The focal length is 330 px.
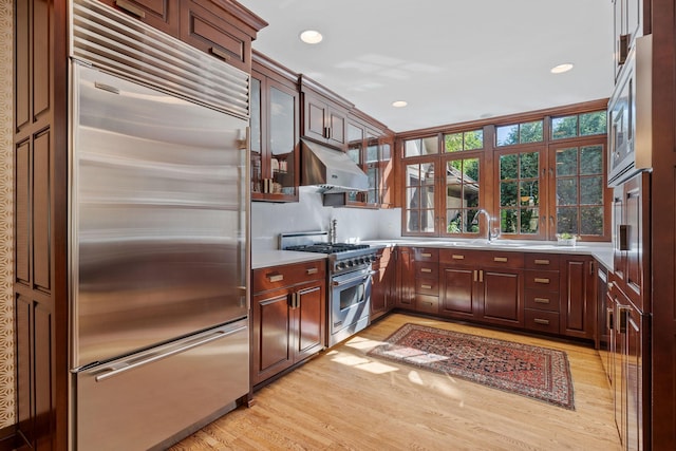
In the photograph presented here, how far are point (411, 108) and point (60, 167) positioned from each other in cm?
343

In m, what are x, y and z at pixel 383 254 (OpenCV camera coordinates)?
(0.55, 0.34, 3.95)

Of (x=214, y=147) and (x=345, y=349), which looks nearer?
(x=214, y=147)

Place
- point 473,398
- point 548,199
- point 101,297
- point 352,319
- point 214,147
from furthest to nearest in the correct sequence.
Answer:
point 548,199
point 352,319
point 473,398
point 214,147
point 101,297

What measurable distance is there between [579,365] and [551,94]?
104 inches

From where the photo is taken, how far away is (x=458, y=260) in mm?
3830

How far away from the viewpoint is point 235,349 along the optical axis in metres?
2.04

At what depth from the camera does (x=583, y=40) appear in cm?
241

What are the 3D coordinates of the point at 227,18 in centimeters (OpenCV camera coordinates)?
(-67, -125, 200)

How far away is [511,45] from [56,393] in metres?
3.44

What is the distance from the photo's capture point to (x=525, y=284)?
3.47 m

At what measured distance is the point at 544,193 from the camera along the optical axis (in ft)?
13.2

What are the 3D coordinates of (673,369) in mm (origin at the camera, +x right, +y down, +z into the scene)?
(1147, 492, 1127)

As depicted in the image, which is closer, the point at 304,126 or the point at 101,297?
the point at 101,297

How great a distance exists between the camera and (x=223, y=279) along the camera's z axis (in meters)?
1.96

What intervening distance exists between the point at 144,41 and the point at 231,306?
1.48 metres

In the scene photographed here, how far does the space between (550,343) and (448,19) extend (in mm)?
3083

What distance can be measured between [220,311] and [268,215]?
55.1 inches

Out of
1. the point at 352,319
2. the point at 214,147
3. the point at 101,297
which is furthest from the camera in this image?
the point at 352,319

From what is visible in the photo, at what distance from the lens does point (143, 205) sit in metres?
1.58

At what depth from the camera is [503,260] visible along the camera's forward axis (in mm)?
3580

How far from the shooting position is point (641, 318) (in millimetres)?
1189
